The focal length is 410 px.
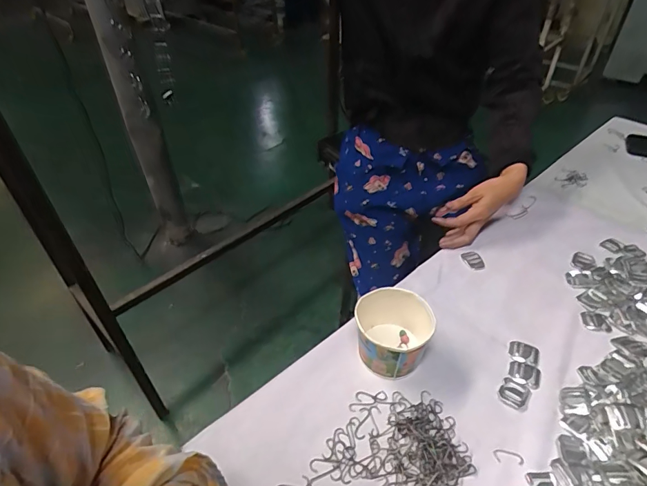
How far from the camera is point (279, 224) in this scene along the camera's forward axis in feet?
6.530

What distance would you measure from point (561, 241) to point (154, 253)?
5.732 ft

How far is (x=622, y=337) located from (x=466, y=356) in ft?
0.698

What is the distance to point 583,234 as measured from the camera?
2.274ft

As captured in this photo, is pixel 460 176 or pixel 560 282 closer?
pixel 560 282

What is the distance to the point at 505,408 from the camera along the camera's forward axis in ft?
1.555

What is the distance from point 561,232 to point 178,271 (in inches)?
42.44

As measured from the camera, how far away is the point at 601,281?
607 mm

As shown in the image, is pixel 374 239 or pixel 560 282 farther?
pixel 374 239

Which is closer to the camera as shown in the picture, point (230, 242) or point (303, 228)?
point (230, 242)

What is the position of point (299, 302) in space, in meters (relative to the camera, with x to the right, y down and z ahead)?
(-0.099, 0.238, 1.644)

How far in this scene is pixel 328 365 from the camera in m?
0.522

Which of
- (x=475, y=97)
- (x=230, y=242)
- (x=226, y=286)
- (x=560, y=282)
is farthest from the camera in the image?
(x=226, y=286)

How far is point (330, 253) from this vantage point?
66.85 inches

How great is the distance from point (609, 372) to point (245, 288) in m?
1.409

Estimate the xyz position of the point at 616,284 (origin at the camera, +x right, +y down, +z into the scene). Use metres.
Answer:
(0.432, 0.060, 0.600)

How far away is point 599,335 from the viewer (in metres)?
0.545

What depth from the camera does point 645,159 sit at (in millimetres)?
878

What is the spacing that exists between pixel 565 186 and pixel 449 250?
32.7 cm

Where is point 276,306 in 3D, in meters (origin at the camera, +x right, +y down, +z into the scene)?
(-0.194, 0.258, 1.670)

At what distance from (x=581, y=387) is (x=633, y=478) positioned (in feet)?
0.327

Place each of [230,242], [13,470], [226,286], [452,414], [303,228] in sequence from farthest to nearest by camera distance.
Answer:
[303,228], [226,286], [230,242], [452,414], [13,470]

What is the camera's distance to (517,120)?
29.30 inches
